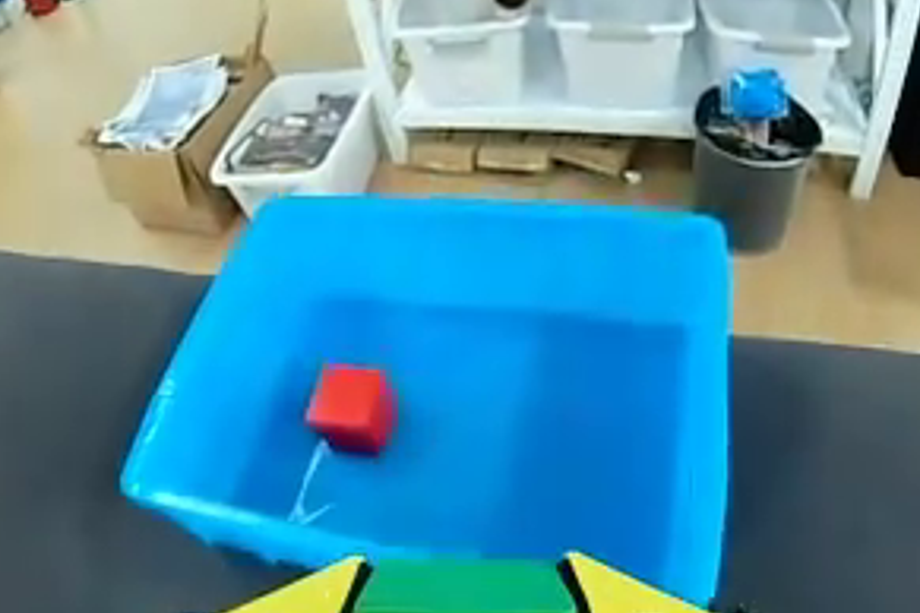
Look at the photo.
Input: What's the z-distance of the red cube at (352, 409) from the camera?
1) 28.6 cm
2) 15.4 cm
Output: 1)
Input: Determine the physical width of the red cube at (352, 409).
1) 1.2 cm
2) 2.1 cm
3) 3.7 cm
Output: 3)
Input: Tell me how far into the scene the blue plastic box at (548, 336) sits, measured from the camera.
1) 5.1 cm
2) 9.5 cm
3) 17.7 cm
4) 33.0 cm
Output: 4)
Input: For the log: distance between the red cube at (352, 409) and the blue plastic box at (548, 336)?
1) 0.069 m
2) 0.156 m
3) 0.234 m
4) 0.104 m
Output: 4)
